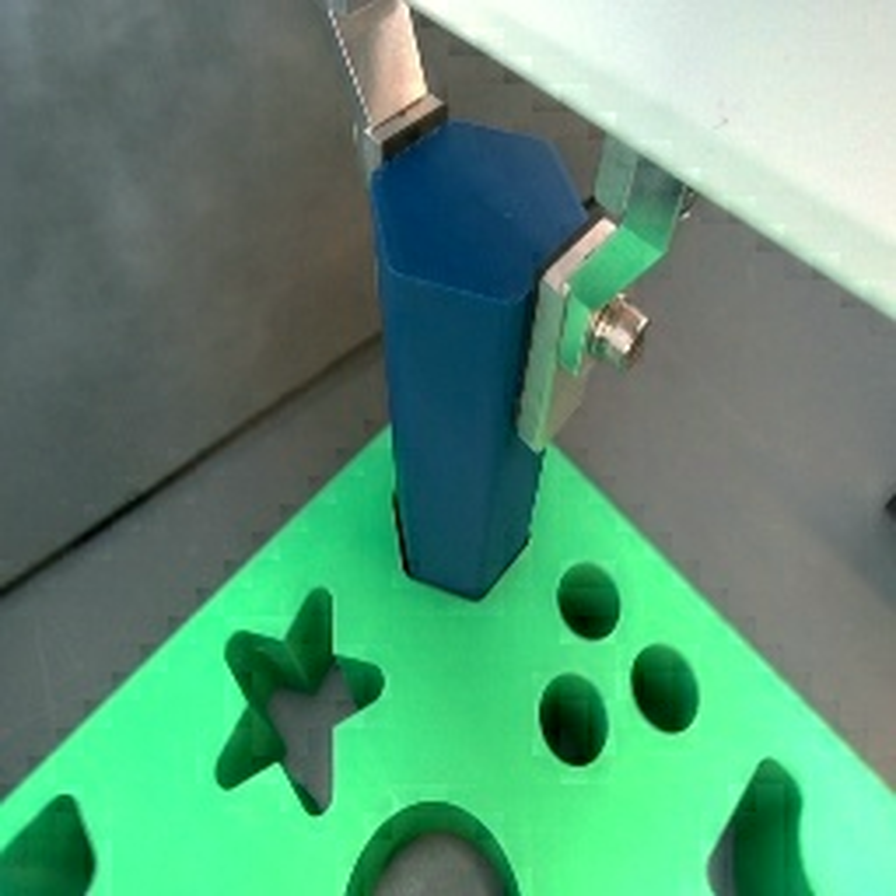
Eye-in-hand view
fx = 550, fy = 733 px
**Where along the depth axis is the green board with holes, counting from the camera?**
19.2 cm

